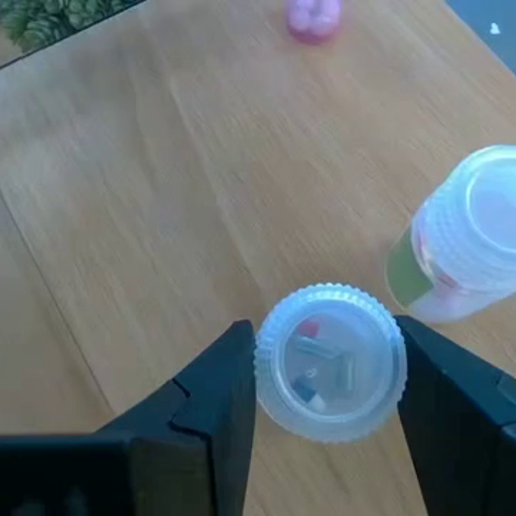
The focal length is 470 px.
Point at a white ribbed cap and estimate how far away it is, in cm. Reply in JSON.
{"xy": [277, 364], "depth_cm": 9.3}
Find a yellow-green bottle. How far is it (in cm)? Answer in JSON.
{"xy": [489, 237], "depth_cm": 10.4}
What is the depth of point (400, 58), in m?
0.180
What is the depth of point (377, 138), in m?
0.170
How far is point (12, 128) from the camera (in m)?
0.169
